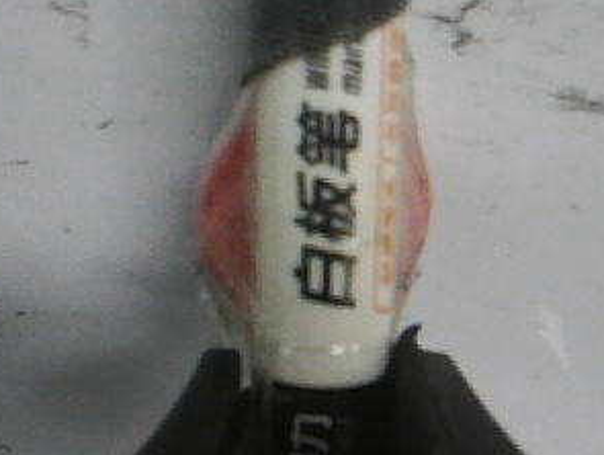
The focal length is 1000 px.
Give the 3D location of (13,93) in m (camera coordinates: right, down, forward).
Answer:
(-0.039, -0.018, 0.138)

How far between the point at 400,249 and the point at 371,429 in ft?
0.07

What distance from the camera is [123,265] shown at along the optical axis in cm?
14.9

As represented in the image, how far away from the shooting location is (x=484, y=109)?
0.13m

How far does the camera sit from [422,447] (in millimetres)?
100

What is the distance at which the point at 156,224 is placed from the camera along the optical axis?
0.14 m

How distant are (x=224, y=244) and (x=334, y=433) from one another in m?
0.03

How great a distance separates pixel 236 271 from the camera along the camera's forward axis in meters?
0.12

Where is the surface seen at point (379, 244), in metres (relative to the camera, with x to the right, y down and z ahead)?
(0.009, 0.002, 0.111)

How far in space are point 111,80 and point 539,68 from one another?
2.23 inches

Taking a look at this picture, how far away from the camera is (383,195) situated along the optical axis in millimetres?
110

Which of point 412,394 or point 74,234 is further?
point 74,234

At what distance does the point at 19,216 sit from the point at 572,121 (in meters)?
0.08

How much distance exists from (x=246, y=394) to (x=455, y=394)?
0.079 ft

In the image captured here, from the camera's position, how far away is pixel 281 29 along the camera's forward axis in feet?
0.35

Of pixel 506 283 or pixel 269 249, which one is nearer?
pixel 269 249

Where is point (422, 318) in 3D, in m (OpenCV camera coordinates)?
(0.018, 0.013, 0.146)

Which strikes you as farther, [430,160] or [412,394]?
[430,160]

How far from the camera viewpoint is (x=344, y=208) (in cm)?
10.9

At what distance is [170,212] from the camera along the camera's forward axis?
14.4cm

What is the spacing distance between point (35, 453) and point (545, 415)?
0.08 metres
